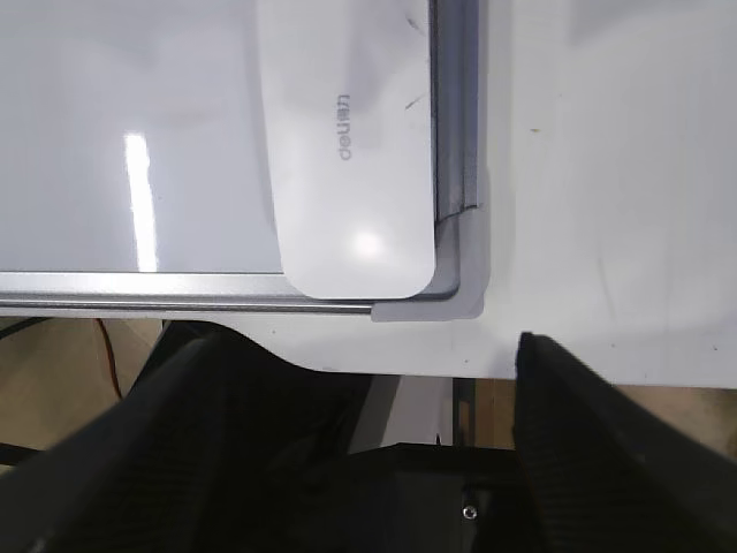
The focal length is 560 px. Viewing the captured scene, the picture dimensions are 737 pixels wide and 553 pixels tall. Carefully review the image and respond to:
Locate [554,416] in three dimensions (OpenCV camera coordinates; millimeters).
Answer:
(31, 28, 98)

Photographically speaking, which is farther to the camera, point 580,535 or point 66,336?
point 66,336

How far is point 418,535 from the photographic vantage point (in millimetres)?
283

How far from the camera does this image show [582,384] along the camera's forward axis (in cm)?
9.3

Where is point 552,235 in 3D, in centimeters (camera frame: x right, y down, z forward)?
(7.7, -0.8, 24.2)

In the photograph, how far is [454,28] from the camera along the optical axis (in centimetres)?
21.9

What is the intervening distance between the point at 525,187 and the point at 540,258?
1.25 inches

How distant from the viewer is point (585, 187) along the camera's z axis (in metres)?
0.235

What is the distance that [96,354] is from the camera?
131.8 centimetres

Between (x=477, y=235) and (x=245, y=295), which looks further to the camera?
(x=245, y=295)

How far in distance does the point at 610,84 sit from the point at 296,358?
184 millimetres

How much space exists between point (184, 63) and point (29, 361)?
1372 millimetres

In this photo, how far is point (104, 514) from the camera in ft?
0.225

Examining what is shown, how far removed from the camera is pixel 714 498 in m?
0.065

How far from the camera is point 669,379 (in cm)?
24.7

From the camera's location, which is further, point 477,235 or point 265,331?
point 265,331

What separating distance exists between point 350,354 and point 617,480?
0.200m
